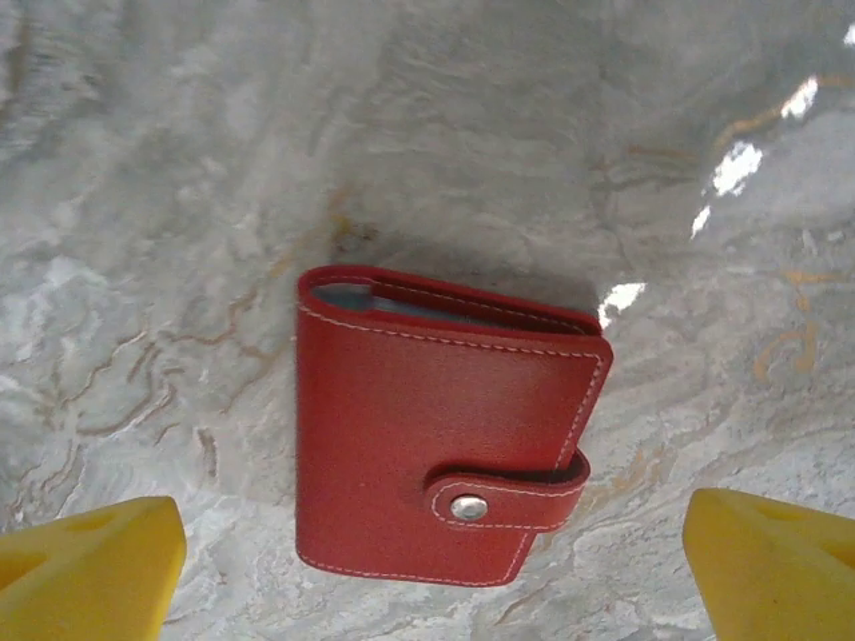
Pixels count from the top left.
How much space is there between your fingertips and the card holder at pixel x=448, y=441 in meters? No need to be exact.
0.04 metres
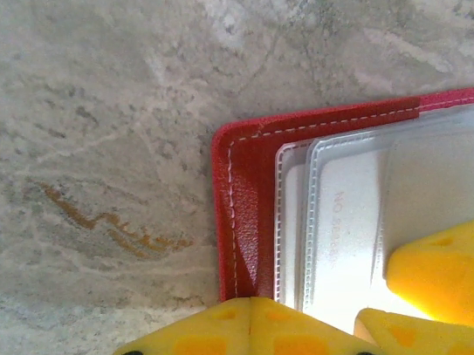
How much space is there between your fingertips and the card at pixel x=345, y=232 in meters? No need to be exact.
0.03 metres
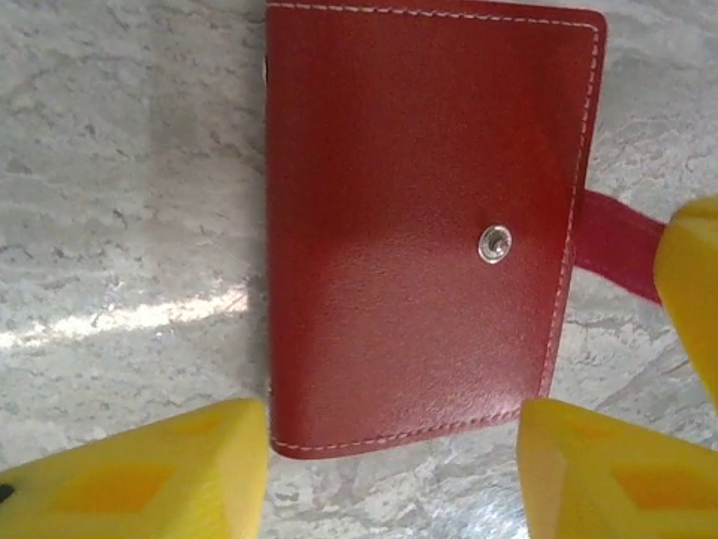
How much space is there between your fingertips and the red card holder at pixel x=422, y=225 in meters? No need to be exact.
0.05 metres
